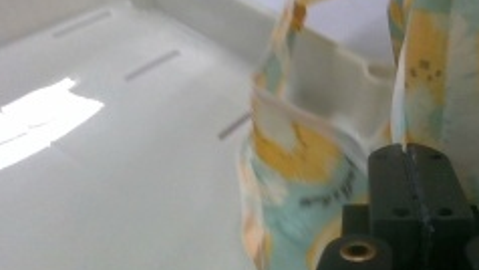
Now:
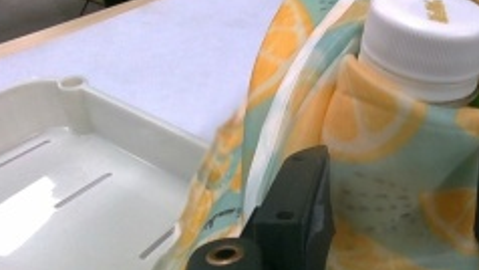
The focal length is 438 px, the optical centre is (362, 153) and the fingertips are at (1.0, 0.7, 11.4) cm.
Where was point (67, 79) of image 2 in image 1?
out of view
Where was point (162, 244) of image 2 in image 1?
[239, 126]
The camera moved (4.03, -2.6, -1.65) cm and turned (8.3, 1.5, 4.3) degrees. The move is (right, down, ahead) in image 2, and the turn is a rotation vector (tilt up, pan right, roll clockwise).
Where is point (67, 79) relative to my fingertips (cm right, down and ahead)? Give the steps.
In image 1: out of view, so can't triangulate
Depth by eye ~ 27.5 cm
Right of the camera ~ -18.7 cm
Down from the camera ~ -4.7 cm
Offset = (right, down, depth) - fingertips = (-18.7, -4.7, 27.5) - (1.0, 0.7, 11.4) = (-19.7, -5.4, 16.1) cm
Between the fingers? no
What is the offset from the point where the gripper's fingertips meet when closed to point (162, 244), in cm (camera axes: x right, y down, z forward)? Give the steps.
In image 1: (239, 126)
Lens distortion: small
With the camera's turn undone = (239, 126) rotated by (-8.3, -1.5, -4.3) degrees = (227, 199)
Parallax in x = 227 - 162 = 65 px
Pixels from centre = 227 - 362 = -135 px
Depth = (focal length * move right - pixels from centre * move ahead) / parallax = (438 * 4.03 - (-135) * (-1.65)) / 65 = (1765.14 - 222.75) / 65 = 1542.39 / 65 = 23.7 cm
Right of the camera = (x - centre x) * depth / focal length = (162 - 362) * 23.7 / 438 = -10.8 cm
Down from the camera = (y - centre y) * depth / focal length = (244 - 153) * 23.7 / 438 = 4.9 cm
Offset = (right, down, depth) - fingertips = (-10.8, 4.9, 23.7) - (1.0, 0.7, 11.4) = (-11.8, 4.2, 12.3) cm
Between the fingers? no
